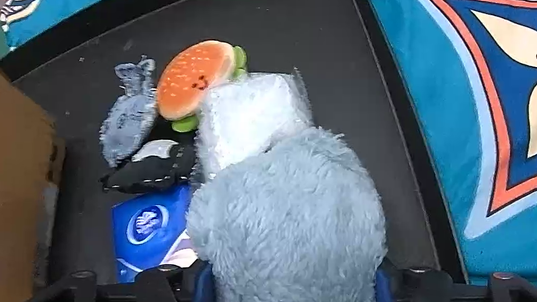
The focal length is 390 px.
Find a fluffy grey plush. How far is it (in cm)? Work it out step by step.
Location: (288, 227)
Edge pixels: (214, 278), (384, 226)
Span in pixels = √((384 - 214)² + (278 - 226)²) = 178 px
Physical span ≈ 5.4 cm
Depth = focal length · physical span / span in pixels = 390 · 5.4 / 178 = 11.8 cm
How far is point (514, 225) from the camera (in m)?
0.169
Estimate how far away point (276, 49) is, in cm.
25.2
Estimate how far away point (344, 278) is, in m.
0.109
